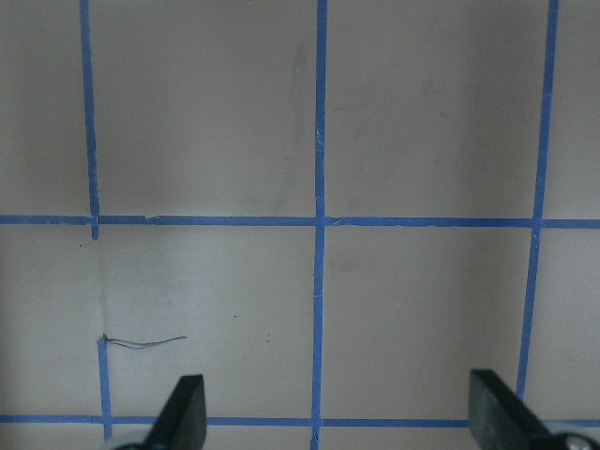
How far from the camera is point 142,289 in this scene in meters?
0.489

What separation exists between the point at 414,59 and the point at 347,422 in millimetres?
414

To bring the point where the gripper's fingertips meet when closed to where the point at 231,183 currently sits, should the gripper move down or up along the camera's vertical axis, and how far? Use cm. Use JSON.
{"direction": "up", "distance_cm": 10.3}

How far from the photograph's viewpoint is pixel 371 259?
48.3cm

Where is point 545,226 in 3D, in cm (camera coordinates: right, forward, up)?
(26.6, 47.7, -0.1)

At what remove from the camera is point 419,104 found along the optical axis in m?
0.457

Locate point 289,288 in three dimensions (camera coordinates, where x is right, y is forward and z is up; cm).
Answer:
(-1.4, 48.9, -7.1)

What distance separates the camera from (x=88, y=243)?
1.576 feet

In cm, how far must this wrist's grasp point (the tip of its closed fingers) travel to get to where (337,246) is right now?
32.4

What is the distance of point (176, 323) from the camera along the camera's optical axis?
495mm

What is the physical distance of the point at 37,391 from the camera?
0.509 metres

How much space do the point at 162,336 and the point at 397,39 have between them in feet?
1.347

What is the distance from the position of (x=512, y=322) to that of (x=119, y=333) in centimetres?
44.7

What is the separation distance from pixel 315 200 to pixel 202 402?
1.125ft

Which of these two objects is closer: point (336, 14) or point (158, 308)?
point (336, 14)

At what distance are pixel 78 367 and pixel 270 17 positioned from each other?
444 millimetres

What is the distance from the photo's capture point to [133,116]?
0.459 meters

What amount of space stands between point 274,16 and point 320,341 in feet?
1.159

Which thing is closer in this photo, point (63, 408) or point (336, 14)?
point (336, 14)

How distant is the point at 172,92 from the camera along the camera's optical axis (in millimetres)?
455

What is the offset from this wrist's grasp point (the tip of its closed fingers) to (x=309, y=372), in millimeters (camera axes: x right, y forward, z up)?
(-3, 344, -113)

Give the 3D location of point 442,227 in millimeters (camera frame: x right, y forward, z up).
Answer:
(154, 477, -3)

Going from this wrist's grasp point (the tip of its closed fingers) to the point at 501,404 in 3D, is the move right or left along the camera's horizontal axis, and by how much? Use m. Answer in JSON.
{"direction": "right", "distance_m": 0.044}

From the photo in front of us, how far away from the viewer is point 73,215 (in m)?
0.476

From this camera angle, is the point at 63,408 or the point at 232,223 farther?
the point at 63,408
